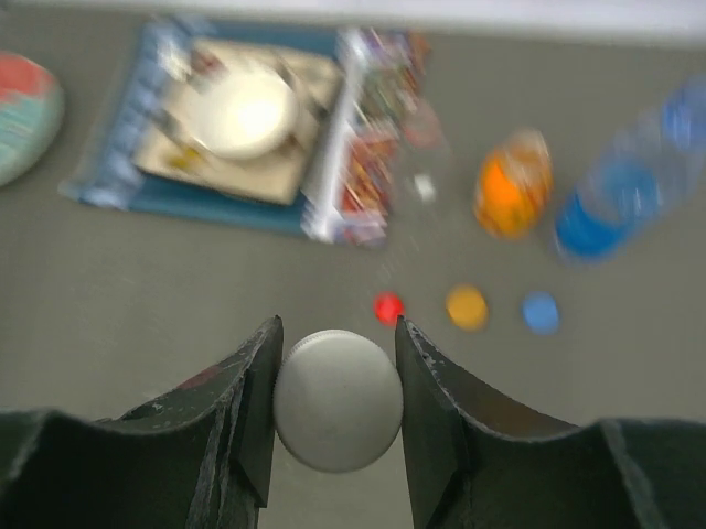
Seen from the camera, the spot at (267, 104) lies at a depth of 18.8 in.
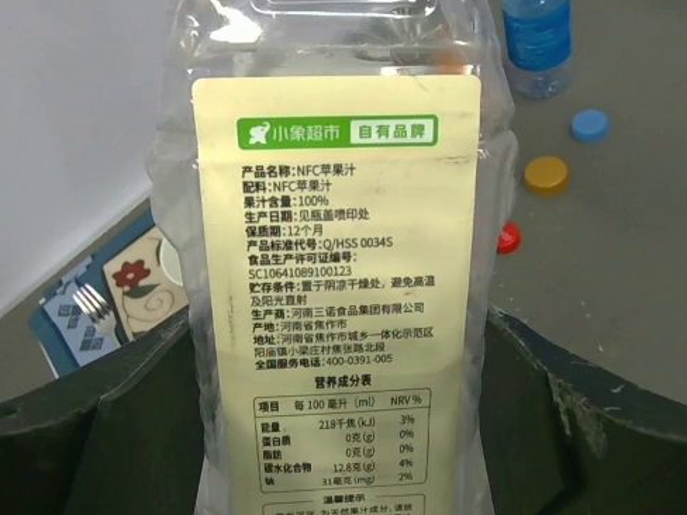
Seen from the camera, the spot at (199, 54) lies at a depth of 3.7 in.
